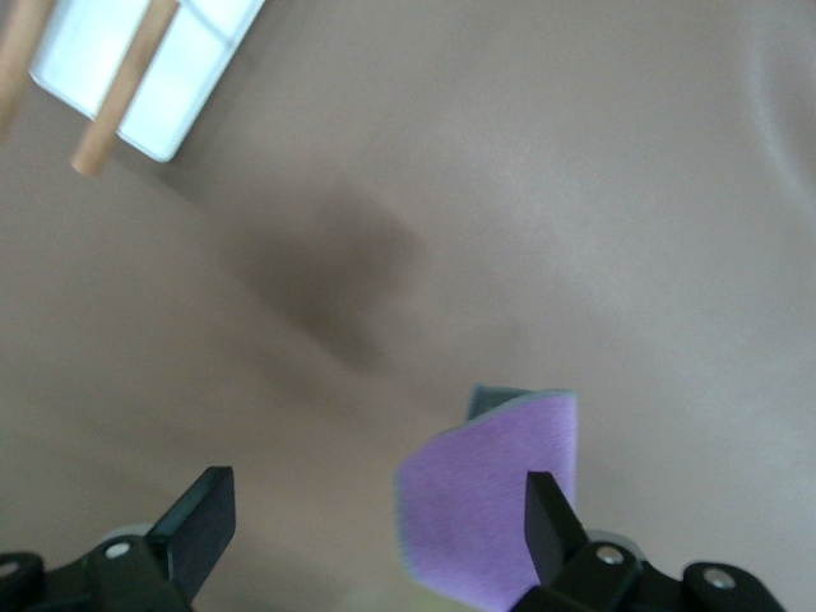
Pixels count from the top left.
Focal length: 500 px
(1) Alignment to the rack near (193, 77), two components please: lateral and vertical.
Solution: left 15.4 centimeters, up 21.9 centimeters
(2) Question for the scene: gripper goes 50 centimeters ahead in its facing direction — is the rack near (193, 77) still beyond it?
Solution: no
